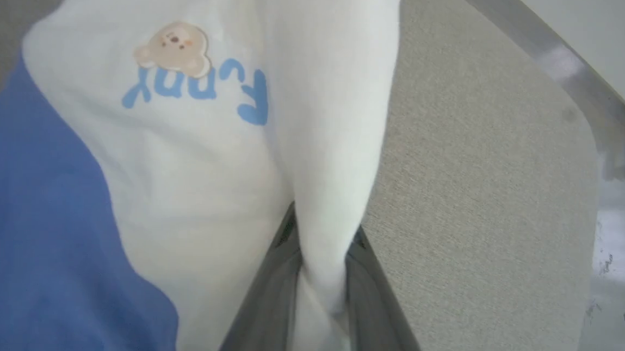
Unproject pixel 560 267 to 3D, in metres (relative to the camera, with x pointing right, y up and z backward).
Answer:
(0.220, -0.081, -0.229)

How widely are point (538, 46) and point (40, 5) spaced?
1.256 meters

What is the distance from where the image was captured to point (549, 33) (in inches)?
33.83

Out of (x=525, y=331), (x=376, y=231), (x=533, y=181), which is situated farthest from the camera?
(x=533, y=181)

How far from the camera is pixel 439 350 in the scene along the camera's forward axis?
17.3cm

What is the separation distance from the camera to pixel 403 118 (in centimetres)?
19.4

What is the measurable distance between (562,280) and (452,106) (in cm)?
18.2

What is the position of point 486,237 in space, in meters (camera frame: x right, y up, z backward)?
(0.132, -0.047, -0.201)

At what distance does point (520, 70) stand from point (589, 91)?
3.646ft

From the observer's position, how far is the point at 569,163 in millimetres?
269

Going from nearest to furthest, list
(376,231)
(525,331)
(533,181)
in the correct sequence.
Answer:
(376,231) < (525,331) < (533,181)

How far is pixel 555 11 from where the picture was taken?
0.787 m

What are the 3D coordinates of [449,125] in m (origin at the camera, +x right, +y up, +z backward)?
(0.106, 0.038, -0.209)

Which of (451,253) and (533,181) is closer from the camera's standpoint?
(451,253)

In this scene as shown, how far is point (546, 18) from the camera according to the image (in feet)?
2.679

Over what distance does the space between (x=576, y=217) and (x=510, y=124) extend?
4.70 inches

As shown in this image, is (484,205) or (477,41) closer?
(484,205)

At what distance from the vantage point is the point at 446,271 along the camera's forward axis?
18.3cm

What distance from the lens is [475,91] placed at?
232 mm

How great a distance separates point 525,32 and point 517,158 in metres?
0.964

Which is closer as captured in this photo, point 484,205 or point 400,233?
point 400,233

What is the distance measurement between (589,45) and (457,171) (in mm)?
1088

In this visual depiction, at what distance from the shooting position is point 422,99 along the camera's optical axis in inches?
8.07
